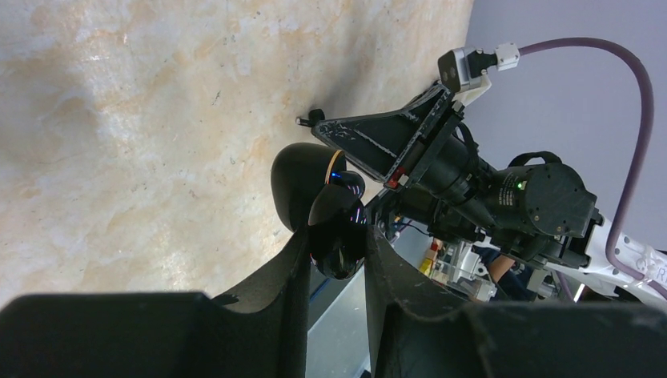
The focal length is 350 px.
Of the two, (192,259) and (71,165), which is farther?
(192,259)

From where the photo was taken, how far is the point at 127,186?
20.5 cm

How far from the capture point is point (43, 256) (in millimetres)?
180

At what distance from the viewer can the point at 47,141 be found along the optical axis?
0.165m

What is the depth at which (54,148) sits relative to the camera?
0.552 feet

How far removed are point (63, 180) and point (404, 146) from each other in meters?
0.244

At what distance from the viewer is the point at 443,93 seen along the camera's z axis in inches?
12.00

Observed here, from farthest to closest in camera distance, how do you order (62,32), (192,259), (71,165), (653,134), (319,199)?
1. (653,134)
2. (192,259)
3. (71,165)
4. (62,32)
5. (319,199)

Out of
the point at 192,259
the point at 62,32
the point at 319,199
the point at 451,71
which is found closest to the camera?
the point at 319,199

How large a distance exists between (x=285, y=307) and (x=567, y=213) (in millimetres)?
271

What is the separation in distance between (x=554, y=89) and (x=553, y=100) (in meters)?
0.022

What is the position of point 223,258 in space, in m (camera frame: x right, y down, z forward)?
(-0.094, 0.059, 0.296)

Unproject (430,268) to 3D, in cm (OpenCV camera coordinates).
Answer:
(29.0, 23.8, 102.8)

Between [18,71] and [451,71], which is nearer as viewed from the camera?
[18,71]

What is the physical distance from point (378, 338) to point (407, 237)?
695 mm

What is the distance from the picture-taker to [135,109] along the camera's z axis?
194 mm

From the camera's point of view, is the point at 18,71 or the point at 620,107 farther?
the point at 620,107

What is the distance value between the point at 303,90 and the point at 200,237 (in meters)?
0.153

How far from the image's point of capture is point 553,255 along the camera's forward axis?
1.089 ft

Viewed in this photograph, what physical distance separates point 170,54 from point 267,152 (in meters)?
0.114

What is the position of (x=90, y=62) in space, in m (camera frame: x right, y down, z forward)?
(-0.118, -0.062, 0.169)

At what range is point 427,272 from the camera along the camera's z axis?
1014mm

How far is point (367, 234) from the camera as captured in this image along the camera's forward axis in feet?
0.441
